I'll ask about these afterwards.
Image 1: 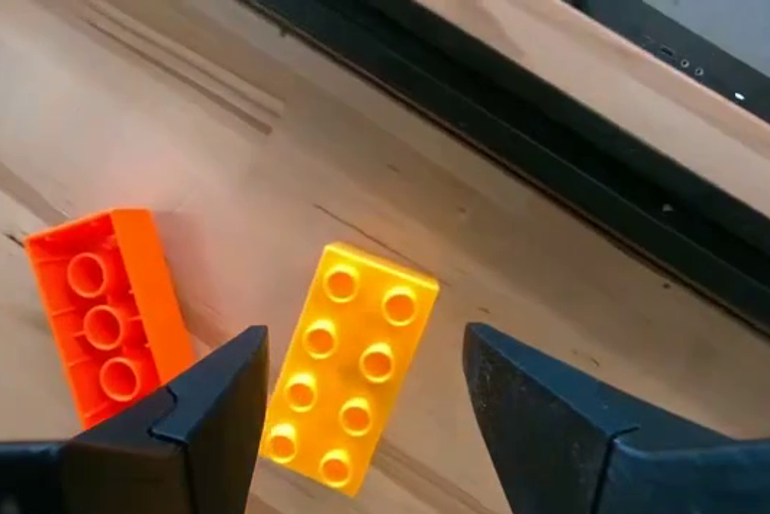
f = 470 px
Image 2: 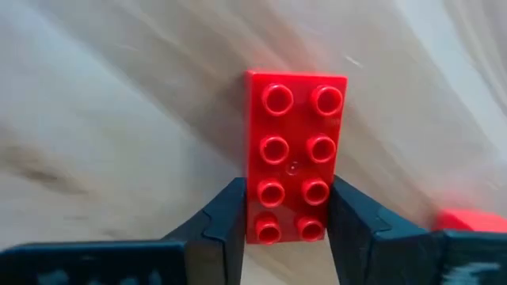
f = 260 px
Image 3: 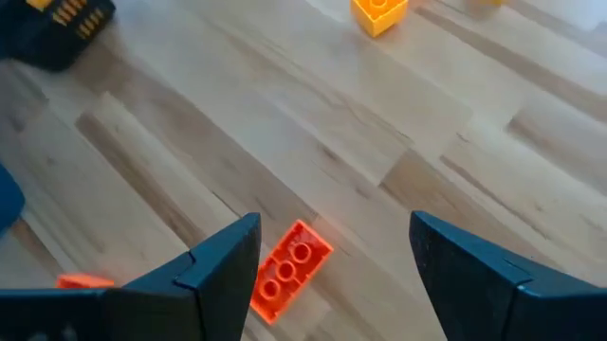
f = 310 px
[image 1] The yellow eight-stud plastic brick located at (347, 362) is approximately 3.2 cm in width.
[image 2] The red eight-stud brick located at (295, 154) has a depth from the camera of 8.4 cm.
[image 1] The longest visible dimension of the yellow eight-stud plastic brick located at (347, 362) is 6.3 cm.
